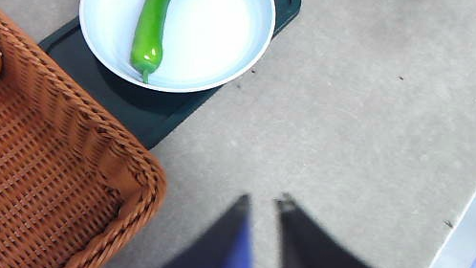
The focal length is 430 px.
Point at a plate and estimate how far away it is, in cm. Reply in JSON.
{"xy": [221, 14], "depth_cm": 49.3}
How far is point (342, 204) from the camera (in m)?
0.418
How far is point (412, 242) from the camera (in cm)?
41.0
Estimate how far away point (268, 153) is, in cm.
43.3
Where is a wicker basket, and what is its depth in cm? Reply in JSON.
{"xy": [57, 186], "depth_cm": 38.7}
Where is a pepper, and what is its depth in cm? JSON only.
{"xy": [146, 52], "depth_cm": 42.2}
